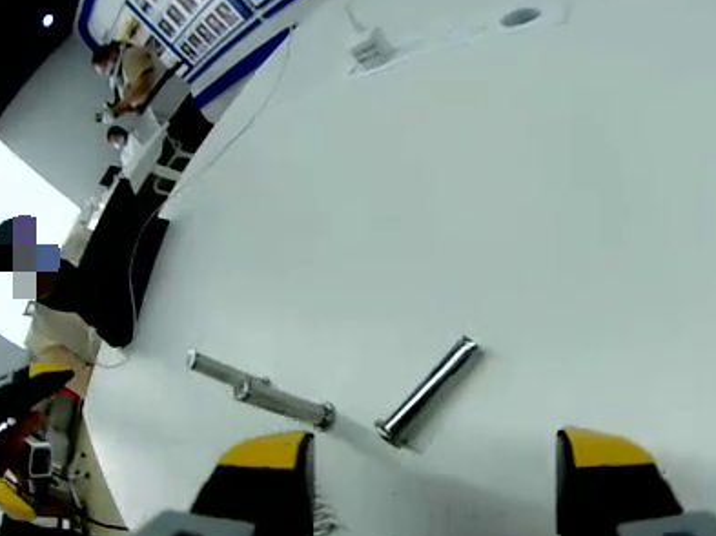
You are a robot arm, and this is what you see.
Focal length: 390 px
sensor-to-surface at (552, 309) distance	15.0cm
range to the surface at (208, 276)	38.8cm
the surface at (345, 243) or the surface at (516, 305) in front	the surface at (516, 305)
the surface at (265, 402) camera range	16.9cm
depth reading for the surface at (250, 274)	32.7cm
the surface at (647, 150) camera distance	14.9cm
